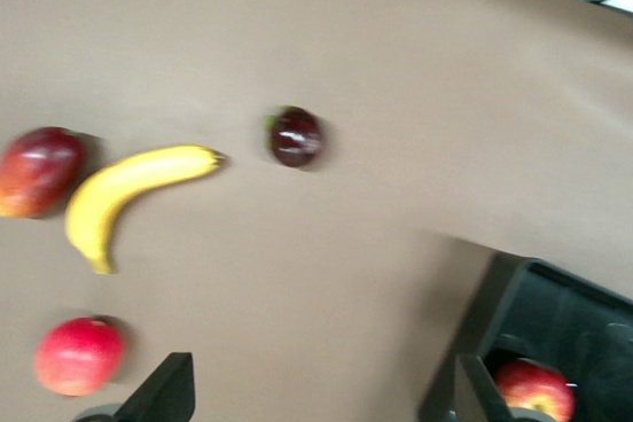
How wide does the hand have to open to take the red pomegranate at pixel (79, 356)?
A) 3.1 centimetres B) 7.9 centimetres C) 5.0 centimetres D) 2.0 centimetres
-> B)
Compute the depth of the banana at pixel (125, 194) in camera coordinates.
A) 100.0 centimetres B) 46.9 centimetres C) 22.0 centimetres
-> B)
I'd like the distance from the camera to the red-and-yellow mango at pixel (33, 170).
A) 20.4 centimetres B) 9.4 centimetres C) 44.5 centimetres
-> C)
